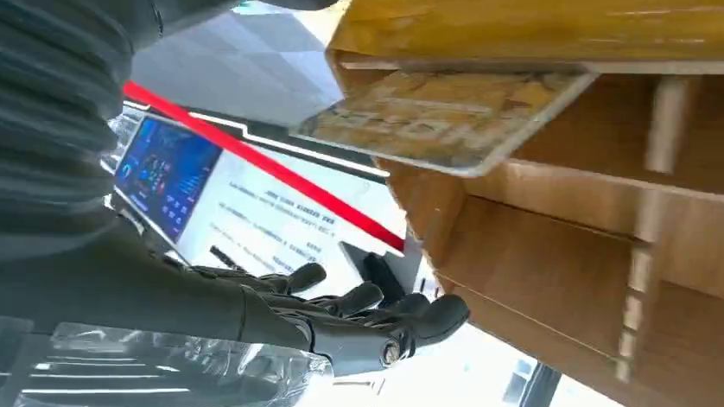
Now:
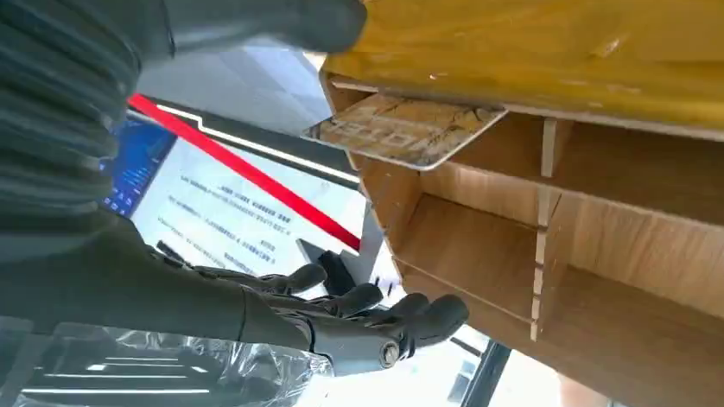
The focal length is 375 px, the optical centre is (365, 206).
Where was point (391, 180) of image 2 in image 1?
[427, 181]
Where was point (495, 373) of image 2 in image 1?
[553, 378]
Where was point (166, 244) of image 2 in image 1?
[218, 248]
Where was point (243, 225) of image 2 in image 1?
[288, 228]
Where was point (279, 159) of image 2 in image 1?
[321, 161]
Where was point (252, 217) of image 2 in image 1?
[297, 220]
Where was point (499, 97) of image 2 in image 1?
[583, 54]
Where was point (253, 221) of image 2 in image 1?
[298, 224]
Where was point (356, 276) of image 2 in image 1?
[400, 277]
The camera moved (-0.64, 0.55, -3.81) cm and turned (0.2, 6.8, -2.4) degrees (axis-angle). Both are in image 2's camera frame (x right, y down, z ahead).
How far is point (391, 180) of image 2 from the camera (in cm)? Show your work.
In image 1: (427, 181)
Lens distortion: small
Corrected for the turn = (427, 181) rotated by (-0.2, -6.8, 2.4) degrees = (383, 184)
Shift in x = 383 - 391 = -8 px, too small to triangulate
Depth: about 23.2 cm
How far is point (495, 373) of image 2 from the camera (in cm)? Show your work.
In image 1: (553, 378)
Lens distortion: small
Corrected for the turn = (553, 378) rotated by (-0.2, -6.8, 2.4) degrees = (494, 378)
Shift in y = 378 - 373 = 5 px, too small to triangulate
Depth: about 301.4 cm
